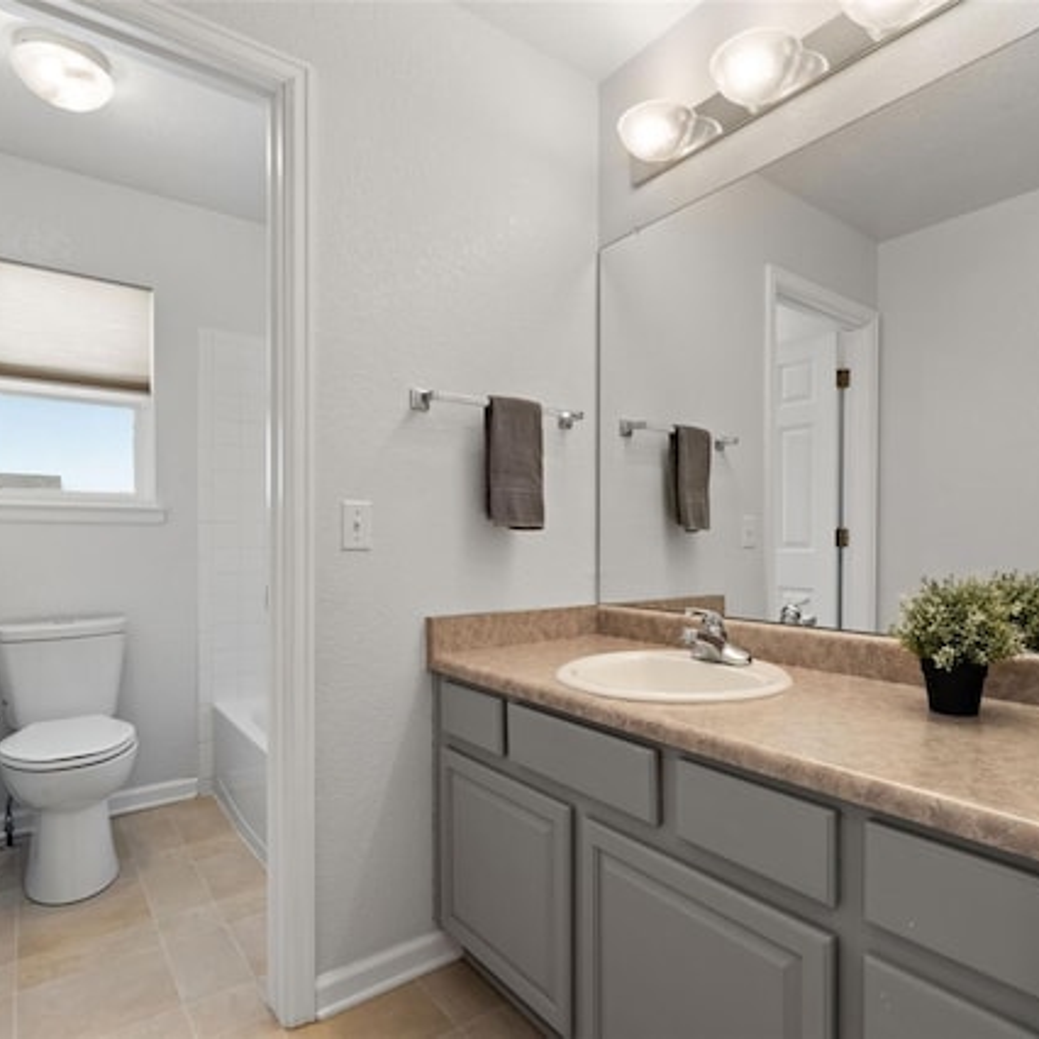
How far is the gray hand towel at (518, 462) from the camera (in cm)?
181.4
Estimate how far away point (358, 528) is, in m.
1.642
